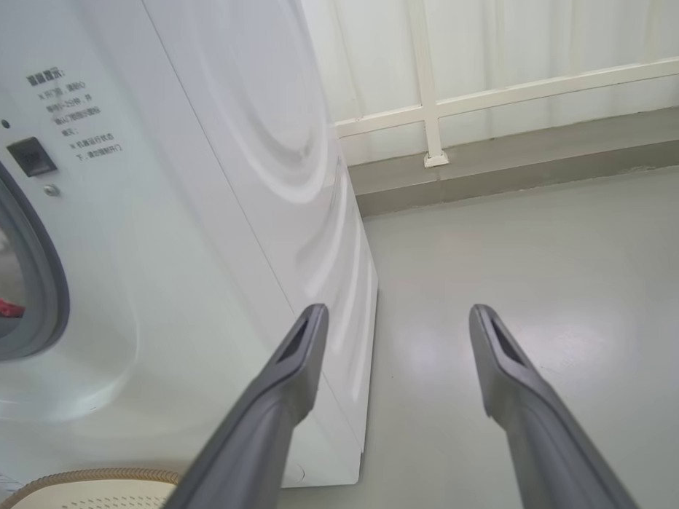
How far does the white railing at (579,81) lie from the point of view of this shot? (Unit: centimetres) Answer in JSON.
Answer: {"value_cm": 99.8}
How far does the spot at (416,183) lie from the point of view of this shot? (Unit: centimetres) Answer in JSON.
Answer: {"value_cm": 108.3}
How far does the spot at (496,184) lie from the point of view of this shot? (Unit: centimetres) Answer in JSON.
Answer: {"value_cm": 103.2}
